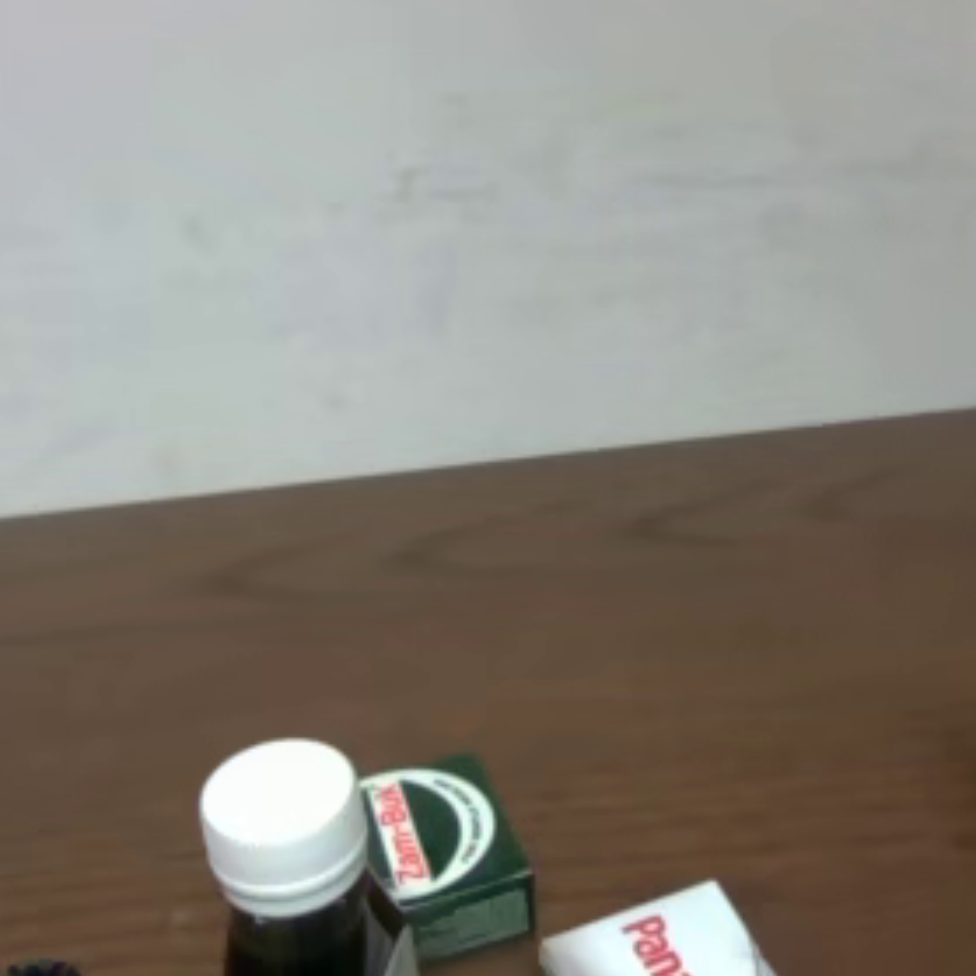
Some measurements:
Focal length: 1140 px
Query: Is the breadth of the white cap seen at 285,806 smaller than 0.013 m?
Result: No
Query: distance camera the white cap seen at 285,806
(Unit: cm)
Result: 20.7
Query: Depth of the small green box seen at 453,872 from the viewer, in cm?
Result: 31.3
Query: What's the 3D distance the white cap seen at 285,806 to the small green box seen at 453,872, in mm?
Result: 113
